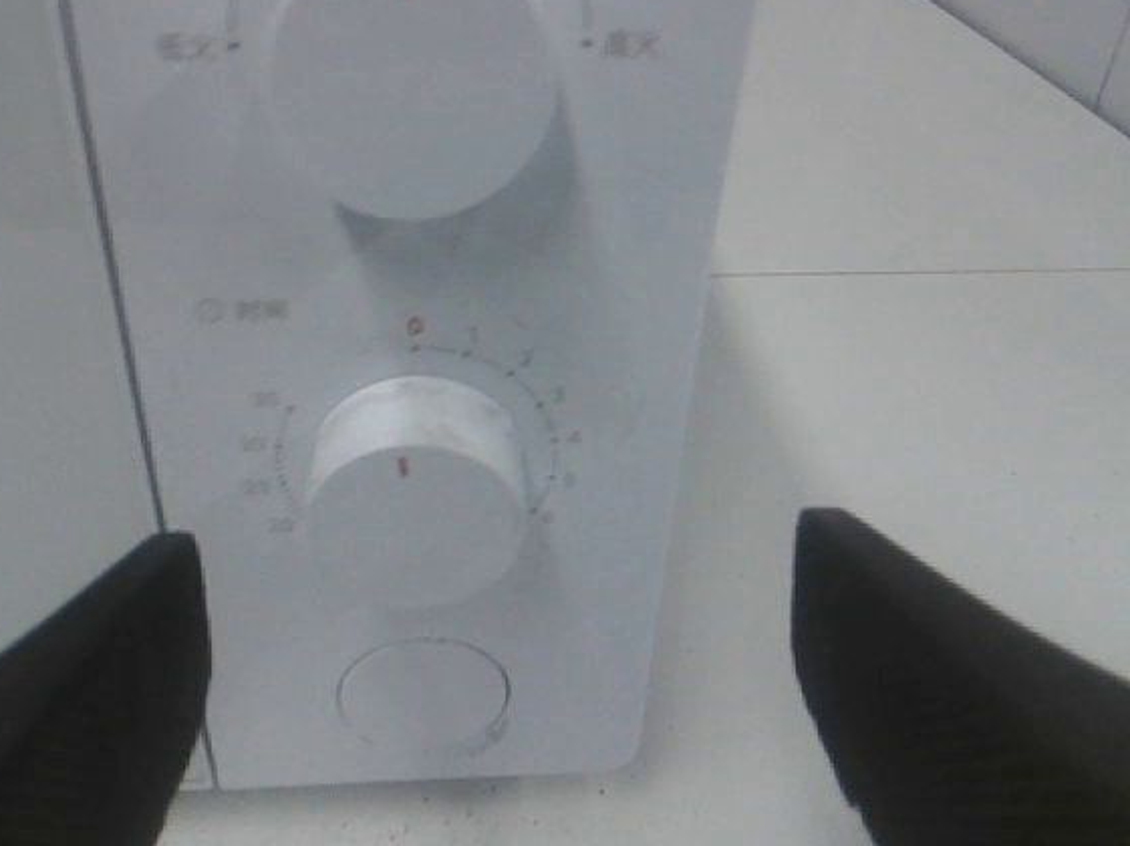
I need the width of the white dial at (x=415, y=488).
1. 3.4 centimeters
2. 2.4 centimeters
-> 1
Figure out whether the white dial at (x=415, y=488) or the round button at (x=411, y=79) is nearer the camera.
1. the white dial
2. the round button
-> 2
